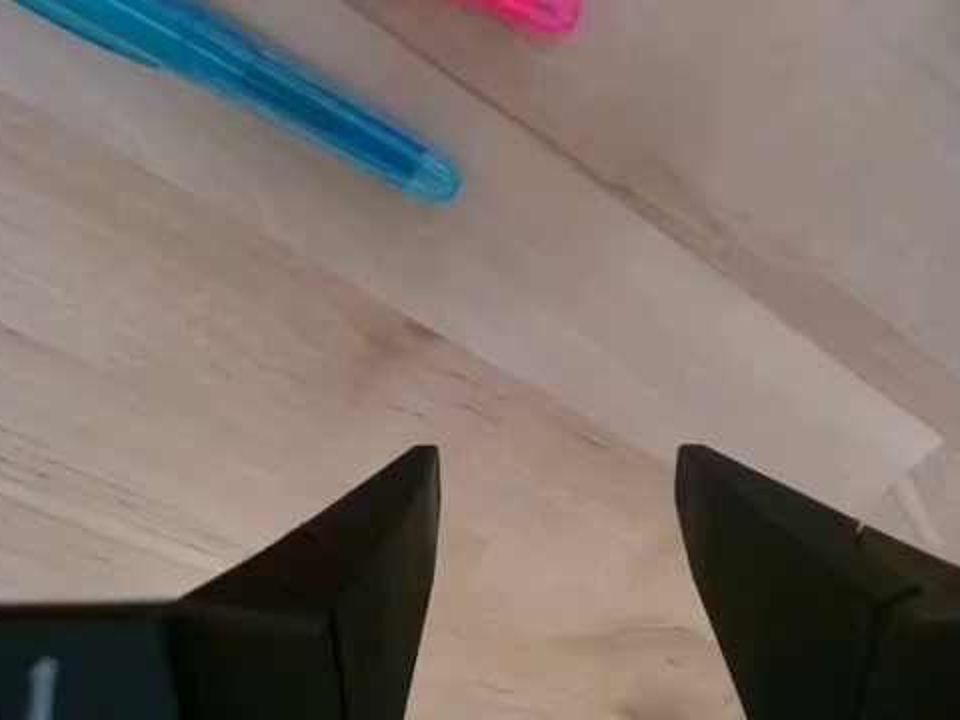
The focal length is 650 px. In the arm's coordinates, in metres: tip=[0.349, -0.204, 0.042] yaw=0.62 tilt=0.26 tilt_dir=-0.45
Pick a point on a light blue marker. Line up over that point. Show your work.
Light blue marker: at (251, 73)
Where the gripper would land: (522, 342)
Gap right in the picture ~ -0.048 m
Gap up in the picture ~ 0.058 m
Picture right, in the arm's axes = (cos(yaw), sin(yaw)) = (cos(0.62), sin(0.62)) = (0.814, 0.581)
Picture up, in the arm's axes = (-sin(yaw), cos(yaw)) = (-0.581, 0.814)
Move = gap right * picture right + gap up * picture up = -0.048 * (0.814, 0.581) + 0.058 * (-0.581, 0.814) = (-0.073, 0.019) m
Goal = tip + move = (0.349, -0.204) + (-0.073, 0.019) = (0.276, -0.185) m
Length of the move = sqrt((-0.073)**2 + 0.019**2) = 0.075 m
Lined up before the move (within 0.02 m)? 0.075 >= 0.02, so no
